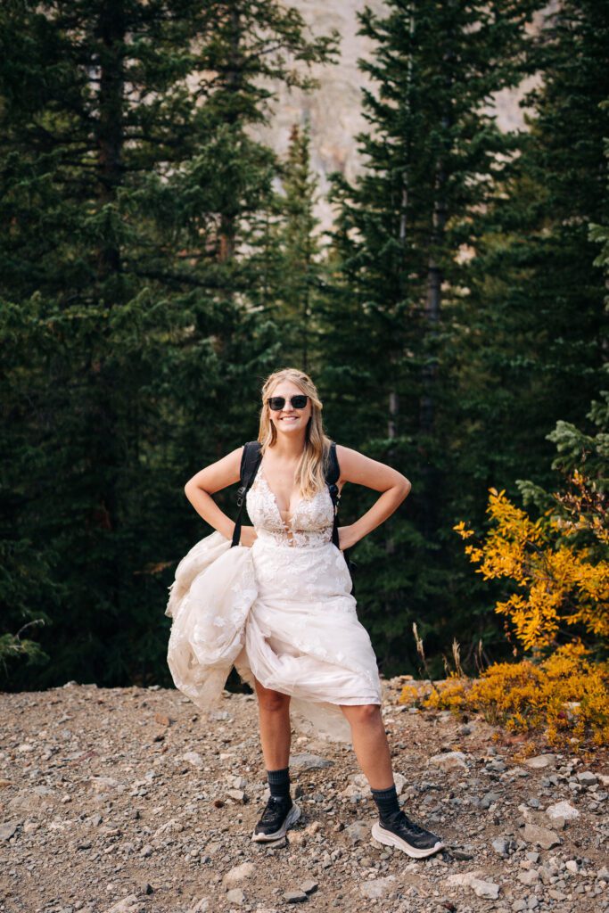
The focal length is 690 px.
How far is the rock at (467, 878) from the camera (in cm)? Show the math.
Endpoints: (446, 880), (482, 877)
Actual size ≈ 16.8 cm
Apparent size = sqrt((482 - 446)^2 + (880 - 877)^2) = 36 px
Depth = focal length * actual size / apparent size = 690 * 16.8 / 36 = 322.0 cm
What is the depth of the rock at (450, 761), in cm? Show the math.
Endpoints: (428, 761), (466, 759)
Actual size ≈ 24.8 cm
Apparent size = sqrt((466 - 428)^2 + (761 - 759)^2) = 38 px
Depth = focal length * actual size / apparent size = 690 * 24.8 / 38 = 450.3 cm
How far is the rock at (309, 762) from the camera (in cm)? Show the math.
Endpoints: (290, 761), (332, 761)
Actual size ≈ 27.9 cm
Apparent size = 332 - 290 = 42 px
Depth = focal length * actual size / apparent size = 690 * 27.9 / 42 = 458.4 cm
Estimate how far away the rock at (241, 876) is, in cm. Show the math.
Endpoints: (222, 881), (256, 867)
Actual size ≈ 18.1 cm
Apparent size = sqrt((256 - 222)^2 + (881 - 867)^2) = 37 px
Depth = focal length * actual size / apparent size = 690 * 18.1 / 37 = 337.5 cm
